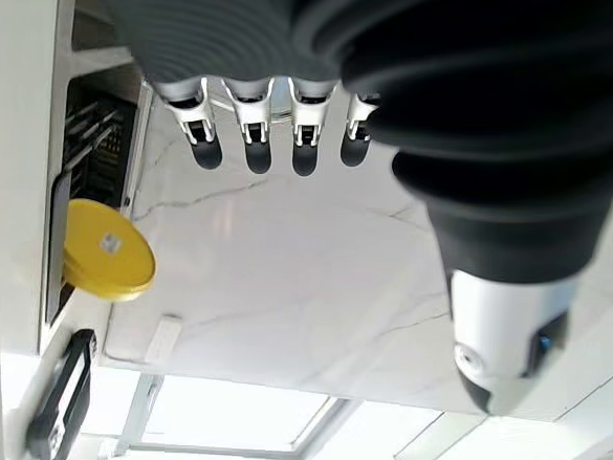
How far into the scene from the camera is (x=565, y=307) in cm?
9.1

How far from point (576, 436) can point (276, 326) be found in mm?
1325

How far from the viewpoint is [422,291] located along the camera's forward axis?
1041 millimetres

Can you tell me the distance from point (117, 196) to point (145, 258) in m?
0.138

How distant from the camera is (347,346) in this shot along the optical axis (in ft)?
3.719

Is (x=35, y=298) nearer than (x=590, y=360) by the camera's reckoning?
Yes

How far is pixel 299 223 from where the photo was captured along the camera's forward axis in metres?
0.886

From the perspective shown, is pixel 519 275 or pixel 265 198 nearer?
pixel 519 275

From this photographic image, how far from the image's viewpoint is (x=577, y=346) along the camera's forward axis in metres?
1.188

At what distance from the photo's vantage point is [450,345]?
1178mm

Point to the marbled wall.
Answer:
(309, 286)

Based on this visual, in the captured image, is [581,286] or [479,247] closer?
[479,247]

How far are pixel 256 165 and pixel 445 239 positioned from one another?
0.132 metres

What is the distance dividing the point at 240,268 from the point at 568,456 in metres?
1.518

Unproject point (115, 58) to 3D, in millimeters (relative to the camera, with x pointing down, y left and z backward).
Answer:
(-191, 212, -370)

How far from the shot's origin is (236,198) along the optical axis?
0.823 m

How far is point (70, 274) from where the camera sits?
0.415 metres

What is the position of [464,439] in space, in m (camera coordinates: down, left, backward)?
(1.153, -0.869, -1.741)
